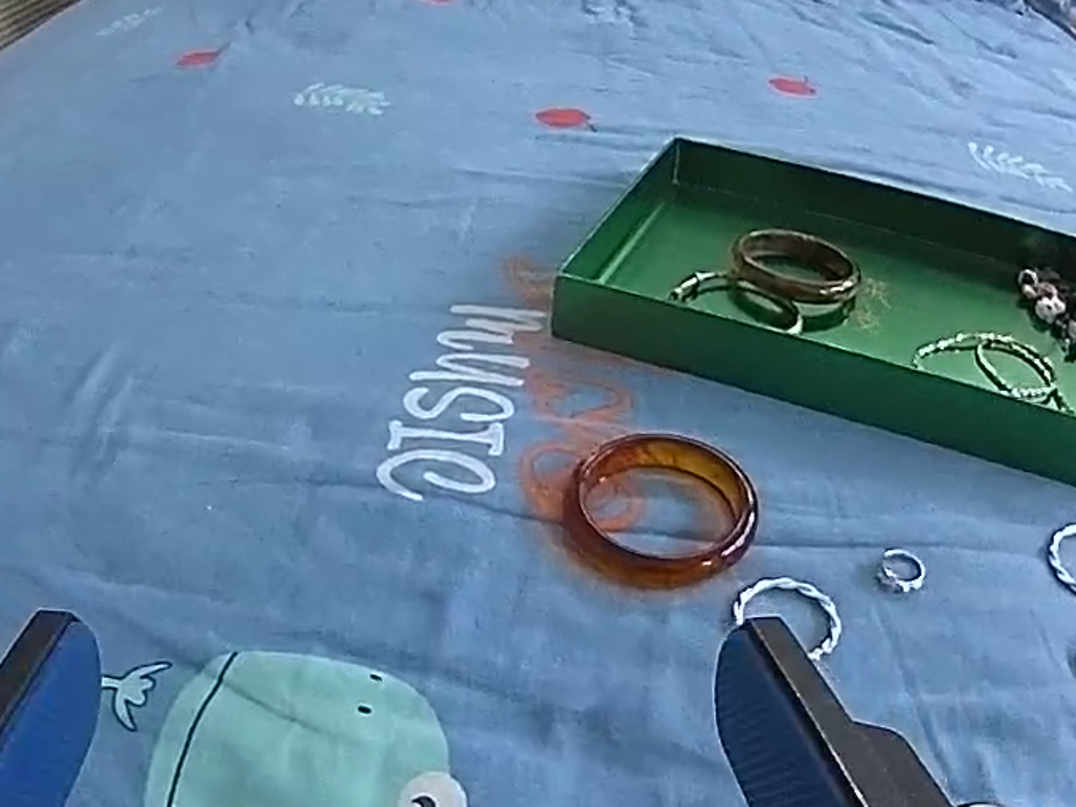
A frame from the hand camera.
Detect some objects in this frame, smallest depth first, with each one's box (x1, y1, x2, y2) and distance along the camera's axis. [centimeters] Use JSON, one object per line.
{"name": "amber bangle", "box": [563, 434, 759, 589], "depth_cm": 38.8}
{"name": "amber bangle", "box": [730, 228, 859, 305], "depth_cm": 53.4}

